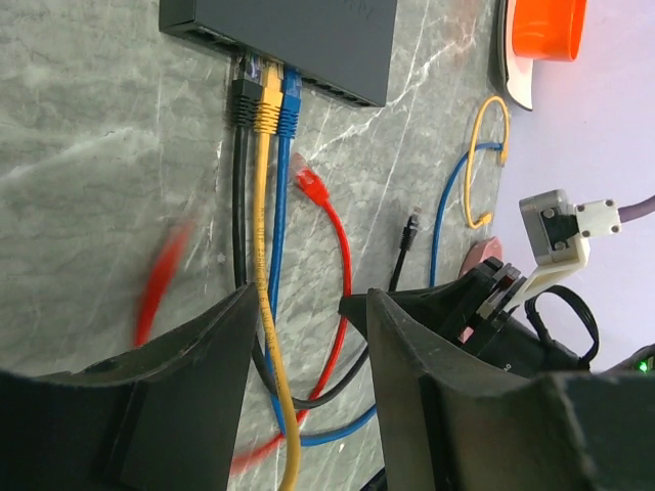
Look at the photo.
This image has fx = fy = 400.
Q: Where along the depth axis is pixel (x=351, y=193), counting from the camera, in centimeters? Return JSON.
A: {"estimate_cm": 31.0}
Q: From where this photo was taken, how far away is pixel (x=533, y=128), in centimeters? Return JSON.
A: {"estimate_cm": 69.1}
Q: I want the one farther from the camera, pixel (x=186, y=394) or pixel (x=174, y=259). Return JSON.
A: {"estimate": "pixel (x=174, y=259)"}
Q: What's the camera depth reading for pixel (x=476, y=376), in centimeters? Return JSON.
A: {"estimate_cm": 7.0}
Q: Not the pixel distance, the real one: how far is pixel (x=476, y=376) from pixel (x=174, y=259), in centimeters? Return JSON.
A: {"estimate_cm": 16.0}
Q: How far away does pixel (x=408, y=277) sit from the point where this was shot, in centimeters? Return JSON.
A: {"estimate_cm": 42.8}
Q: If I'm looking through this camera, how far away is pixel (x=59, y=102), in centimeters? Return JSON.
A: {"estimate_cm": 14.4}
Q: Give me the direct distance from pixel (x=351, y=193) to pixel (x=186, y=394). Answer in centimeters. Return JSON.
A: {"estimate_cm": 24.8}
